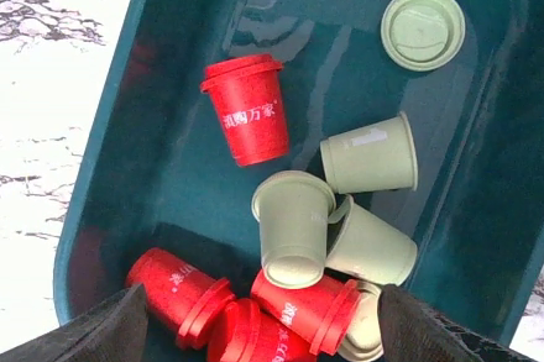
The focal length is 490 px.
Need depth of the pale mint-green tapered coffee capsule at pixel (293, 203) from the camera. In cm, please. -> Somewhere near 19.8 cm.
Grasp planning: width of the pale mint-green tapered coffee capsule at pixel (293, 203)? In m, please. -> 0.027 m or so.
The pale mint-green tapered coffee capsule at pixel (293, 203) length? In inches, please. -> I'd say 1.9 in.
